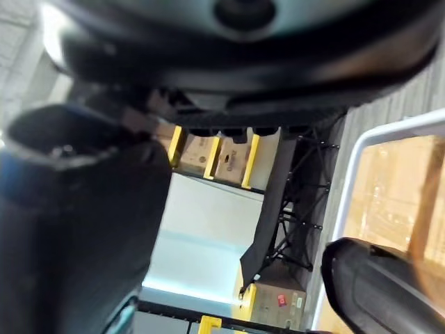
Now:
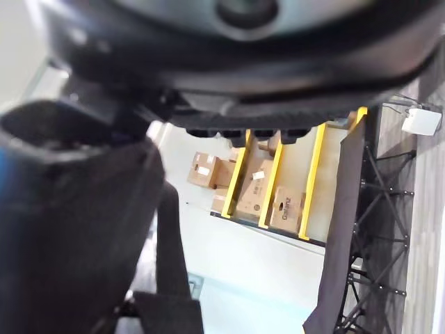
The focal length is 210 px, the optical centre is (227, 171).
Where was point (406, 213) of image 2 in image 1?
[331, 163]
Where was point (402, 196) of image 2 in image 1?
[331, 149]
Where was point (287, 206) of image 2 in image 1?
[232, 158]
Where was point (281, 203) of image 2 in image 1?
[227, 155]
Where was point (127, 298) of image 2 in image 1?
out of view
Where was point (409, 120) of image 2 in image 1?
hidden
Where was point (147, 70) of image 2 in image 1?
on the gripper
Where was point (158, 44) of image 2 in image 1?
on the gripper
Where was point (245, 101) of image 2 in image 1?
on the gripper
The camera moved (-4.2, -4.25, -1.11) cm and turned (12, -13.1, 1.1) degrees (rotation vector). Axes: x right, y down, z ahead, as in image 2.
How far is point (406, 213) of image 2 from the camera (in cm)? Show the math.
Same point in image 1: (331, 163)
Lens distortion: small
With the camera's turn undone = (331, 163) rotated by (-12, 13.1, -1.1) degrees = (402, 207)
Parallax in y = 207 - 213 = -6 px, too small to triangulate
Depth ≈ 144.6 cm
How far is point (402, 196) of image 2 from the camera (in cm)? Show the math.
Same point in image 1: (331, 149)
Lens distortion: small
With the camera's turn undone = (331, 149) rotated by (-12, 13.1, -1.1) degrees = (400, 191)
Parallax in y = 191 - 196 = -5 px, too small to triangulate
Depth ≈ 152.9 cm
